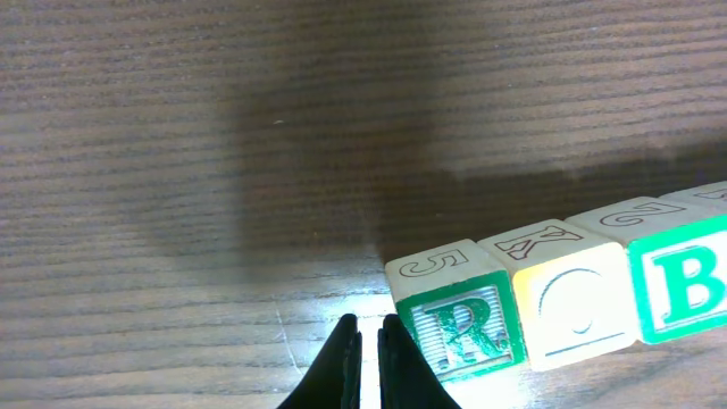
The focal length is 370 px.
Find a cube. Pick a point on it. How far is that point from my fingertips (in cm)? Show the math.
Where the fingertips would meet: at (362, 335), depth ~ 9.5 cm
Cube: at (448, 282), depth ~ 9.4 cm
Forward = object depth - fingertip depth = 9.4 - 9.5 = -0.1 cm
Right of the fingertips ~ 2.2 cm
Down from the fingertips ~ -1.4 cm
Total distance = sqrt(forward**2 + right**2 + down**2) = sqrt((-0.1)**2 + 2.2**2 + (-1.4)**2) = 2.6 cm
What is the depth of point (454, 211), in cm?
12.0
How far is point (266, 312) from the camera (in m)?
0.12
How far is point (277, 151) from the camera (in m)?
0.12
